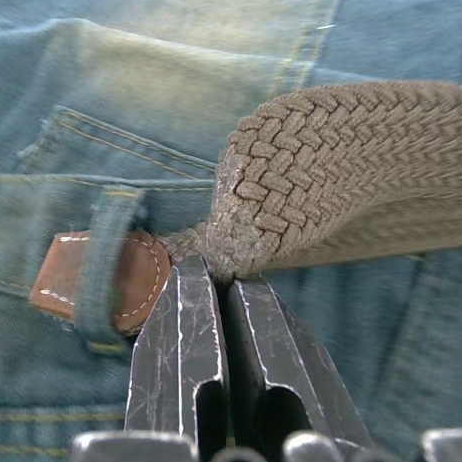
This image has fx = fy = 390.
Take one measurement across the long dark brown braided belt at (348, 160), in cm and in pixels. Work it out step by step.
True size: about 4.8 cm
Edge pixels: (337, 86), (363, 258)
Size in the image = sqrt((363 - 337)^2 + (258 - 86)^2) = 174 px
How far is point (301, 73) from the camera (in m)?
0.17
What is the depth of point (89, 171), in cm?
15.3
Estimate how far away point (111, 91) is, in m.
0.17
